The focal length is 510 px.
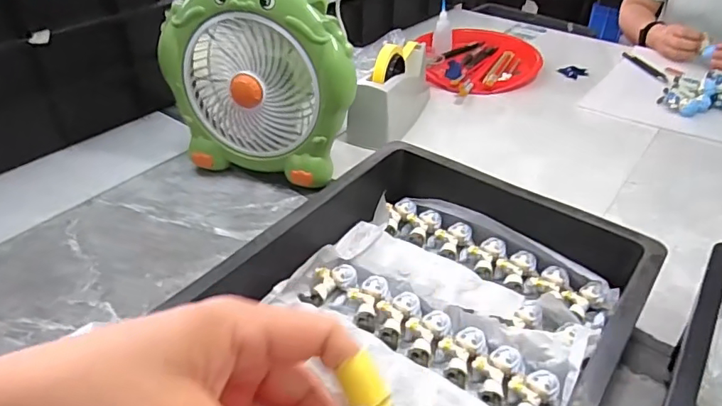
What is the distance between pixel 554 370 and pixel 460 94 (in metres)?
0.555

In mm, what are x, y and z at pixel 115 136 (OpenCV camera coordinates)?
(-391, -106, 806)

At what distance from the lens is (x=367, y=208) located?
1.934 ft

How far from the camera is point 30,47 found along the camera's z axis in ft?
2.092

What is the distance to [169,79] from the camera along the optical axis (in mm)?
645

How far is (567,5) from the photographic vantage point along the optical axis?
210.6cm

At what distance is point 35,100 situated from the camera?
2.227 ft

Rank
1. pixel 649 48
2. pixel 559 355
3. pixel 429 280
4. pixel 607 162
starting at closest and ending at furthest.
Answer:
pixel 559 355
pixel 429 280
pixel 607 162
pixel 649 48

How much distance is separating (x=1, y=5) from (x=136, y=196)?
0.871 ft

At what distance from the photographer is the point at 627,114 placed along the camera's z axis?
812mm

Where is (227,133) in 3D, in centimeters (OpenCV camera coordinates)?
(-17.7, -9.1, 66.8)

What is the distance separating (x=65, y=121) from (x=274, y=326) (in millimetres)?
702

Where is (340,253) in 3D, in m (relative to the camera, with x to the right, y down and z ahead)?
(-0.022, 0.053, 0.531)

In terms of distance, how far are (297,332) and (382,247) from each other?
36.3 cm

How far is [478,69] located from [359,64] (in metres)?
0.220

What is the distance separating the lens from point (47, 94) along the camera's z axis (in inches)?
27.07

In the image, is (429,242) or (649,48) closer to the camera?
(429,242)

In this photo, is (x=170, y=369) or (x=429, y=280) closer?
(x=170, y=369)

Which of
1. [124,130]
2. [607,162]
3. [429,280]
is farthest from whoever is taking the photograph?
[124,130]

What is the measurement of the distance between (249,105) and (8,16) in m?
0.301

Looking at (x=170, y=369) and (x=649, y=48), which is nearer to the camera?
(x=170, y=369)

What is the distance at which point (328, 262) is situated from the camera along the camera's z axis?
530mm

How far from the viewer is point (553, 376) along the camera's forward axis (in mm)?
424
